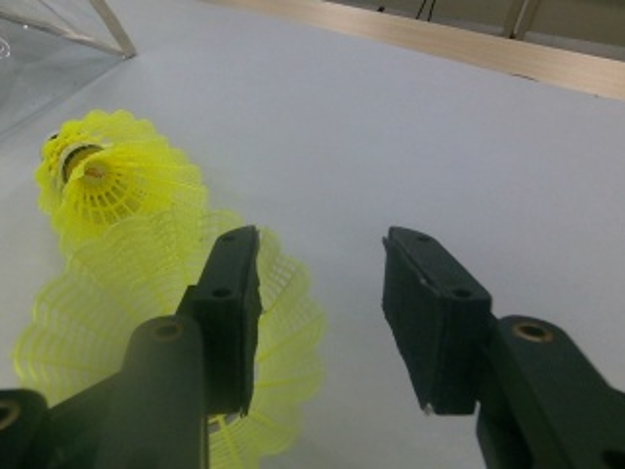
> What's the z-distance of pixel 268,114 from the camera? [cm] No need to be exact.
28
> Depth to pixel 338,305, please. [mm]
184
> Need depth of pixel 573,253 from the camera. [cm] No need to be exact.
20
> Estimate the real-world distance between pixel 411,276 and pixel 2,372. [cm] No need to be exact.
17
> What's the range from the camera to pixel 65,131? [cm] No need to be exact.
18
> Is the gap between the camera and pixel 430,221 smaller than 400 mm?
yes
